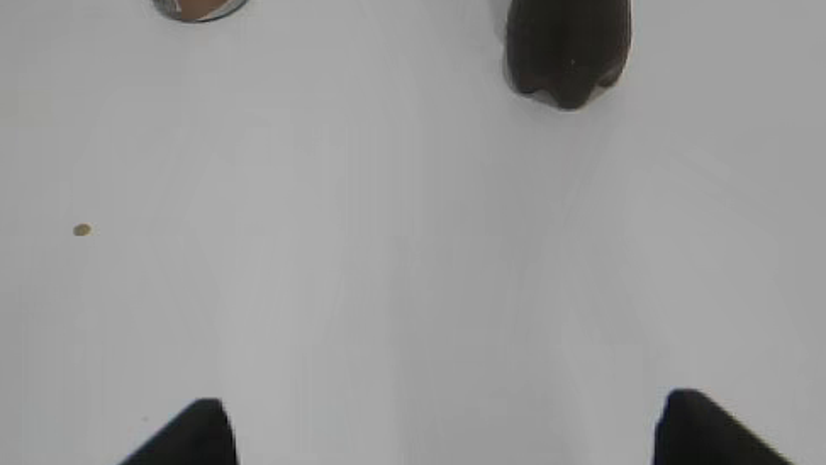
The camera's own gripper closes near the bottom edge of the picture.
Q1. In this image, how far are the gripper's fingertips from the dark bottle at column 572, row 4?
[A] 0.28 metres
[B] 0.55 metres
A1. A

